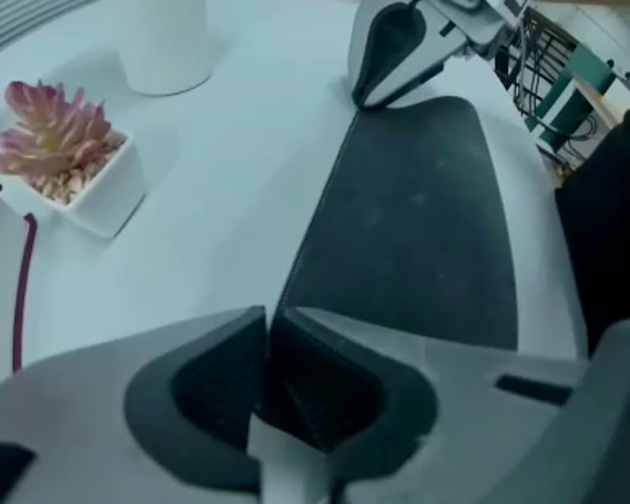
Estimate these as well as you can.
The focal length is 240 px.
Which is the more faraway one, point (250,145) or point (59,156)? Point (250,145).
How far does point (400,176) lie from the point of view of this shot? 17.2 centimeters.
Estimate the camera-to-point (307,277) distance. 14.2 centimeters.
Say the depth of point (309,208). 15.2 centimeters.
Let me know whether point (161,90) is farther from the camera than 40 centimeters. No.
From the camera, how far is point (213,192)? 14.3 centimeters.
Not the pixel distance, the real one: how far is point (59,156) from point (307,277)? 13.7 centimeters.
